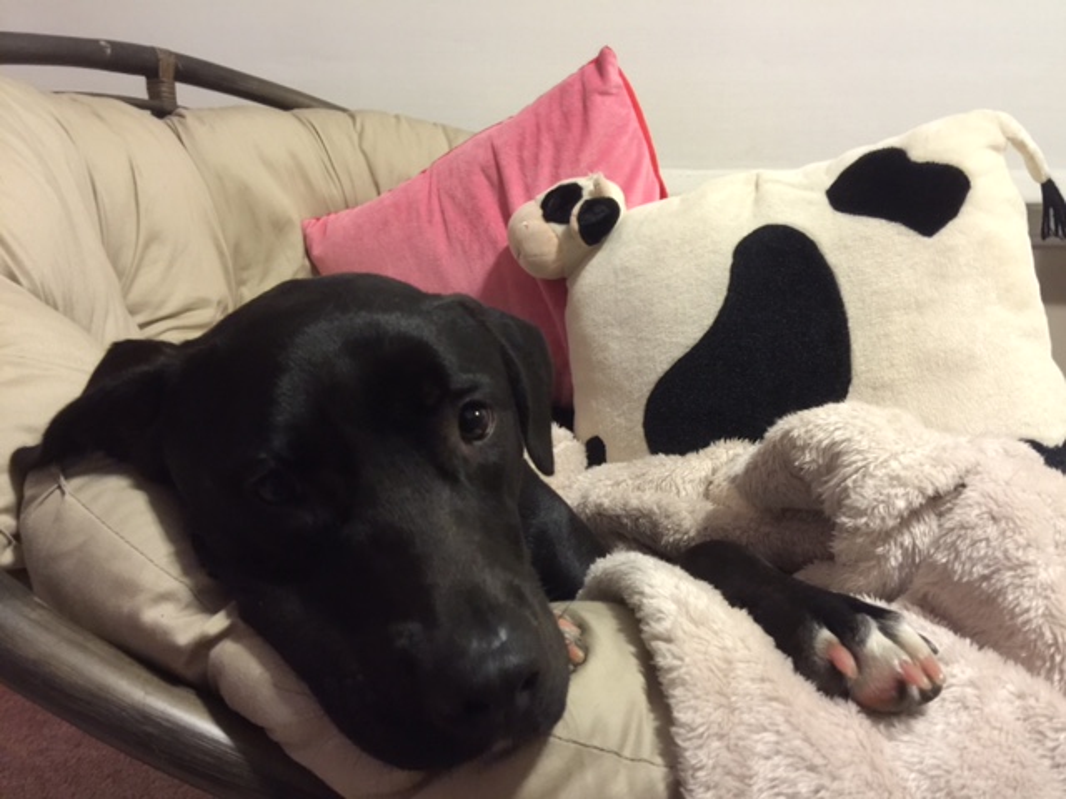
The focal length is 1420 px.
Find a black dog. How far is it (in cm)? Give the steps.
Pixel: (410, 515)
Edges: (97, 368), (916, 701)
Span in the image = √((916 - 97)² + (701 - 368)²) = 884 px
Actual span ≈ 47.6 cm
Distance from the camera = focal length · actual span / span in the image = 1420 · 47.6 / 884 = 76.5 cm
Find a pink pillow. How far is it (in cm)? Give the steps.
Pixel: (487, 197)
Edges: (323, 273), (643, 117)
Span in the image = √((643 - 323)² + (273 - 117)²) = 356 px
Actual span ≈ 33.8 cm
Distance from the camera = focal length · actual span / span in the image = 1420 · 33.8 / 356 = 134.8 cm
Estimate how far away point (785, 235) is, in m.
1.108
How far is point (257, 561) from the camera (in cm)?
76.8
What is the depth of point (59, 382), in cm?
87.6
